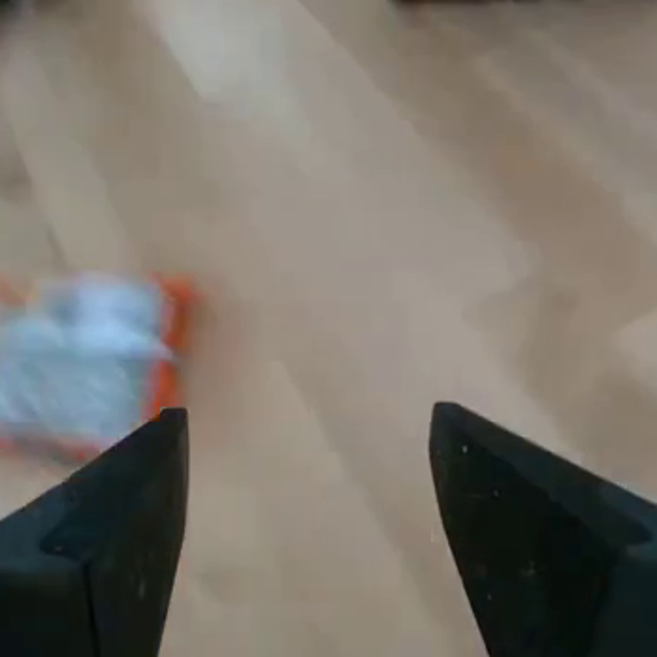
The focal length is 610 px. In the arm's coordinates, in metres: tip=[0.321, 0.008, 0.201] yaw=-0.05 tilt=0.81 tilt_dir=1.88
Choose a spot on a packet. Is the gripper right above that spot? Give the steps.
Packet: pixel (78, 364)
Going straight down, the gripper lands at: (422, 533)
Gap right in the picture ≈ -0.170 m
Gap up in the picture ≈ 0.091 m
Picture right, in the arm's axes = (cos(yaw), sin(yaw)) = (cos(-0.05), sin(-0.05)) = (0.999, -0.050)
Picture up, in the arm's axes = (-sin(yaw), cos(yaw)) = (0.050, 0.999)
Move = gap right · picture right + gap up · picture up = -0.170 · (0.999, -0.050) + 0.091 · (0.050, 0.999) = (-0.165, 0.099) m
Target = tip + move = (0.321, 0.008) + (-0.165, 0.099) = (0.156, 0.107) m
Length of the move = √((-0.165)² + 0.099²) = 0.192 m
Lined up (within 0.02 m)? 0.192 ≥ 0.02, so no
